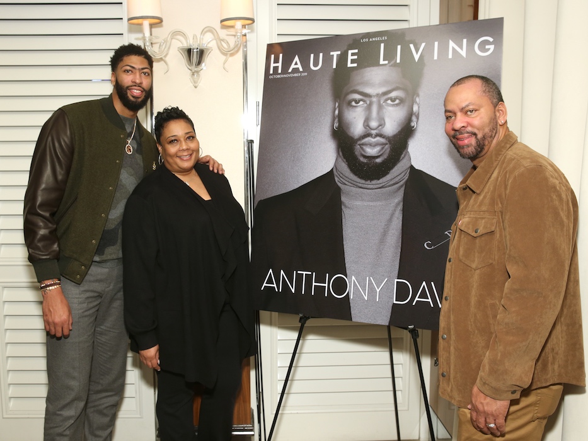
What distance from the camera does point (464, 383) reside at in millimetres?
1501

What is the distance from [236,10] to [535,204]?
5.30 ft

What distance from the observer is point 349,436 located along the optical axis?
9.04ft

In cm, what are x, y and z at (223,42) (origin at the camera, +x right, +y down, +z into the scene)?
(-35, -87, 247)

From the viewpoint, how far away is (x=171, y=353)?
2056mm

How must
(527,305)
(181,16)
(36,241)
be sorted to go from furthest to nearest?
(181,16) > (36,241) > (527,305)

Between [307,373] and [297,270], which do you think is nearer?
[297,270]

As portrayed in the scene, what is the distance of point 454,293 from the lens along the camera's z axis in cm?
151

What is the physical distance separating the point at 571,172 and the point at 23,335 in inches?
103

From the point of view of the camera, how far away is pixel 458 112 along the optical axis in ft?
5.04

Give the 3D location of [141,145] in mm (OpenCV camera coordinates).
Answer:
(-663, -325, 2185)

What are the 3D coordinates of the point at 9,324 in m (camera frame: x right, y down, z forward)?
(-1.49, 0.55, 2.62)

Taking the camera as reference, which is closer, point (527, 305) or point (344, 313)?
point (527, 305)

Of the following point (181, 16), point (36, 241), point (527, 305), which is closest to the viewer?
point (527, 305)

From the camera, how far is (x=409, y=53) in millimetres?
1862

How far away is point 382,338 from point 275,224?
102 cm

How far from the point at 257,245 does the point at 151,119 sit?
922 mm

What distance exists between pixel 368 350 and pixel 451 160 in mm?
1258

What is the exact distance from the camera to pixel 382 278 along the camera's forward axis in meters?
1.91

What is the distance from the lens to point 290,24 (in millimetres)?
2527

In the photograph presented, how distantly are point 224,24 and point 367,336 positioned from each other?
172 centimetres

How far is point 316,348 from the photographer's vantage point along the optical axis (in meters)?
2.69

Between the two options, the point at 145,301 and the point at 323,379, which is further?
the point at 323,379
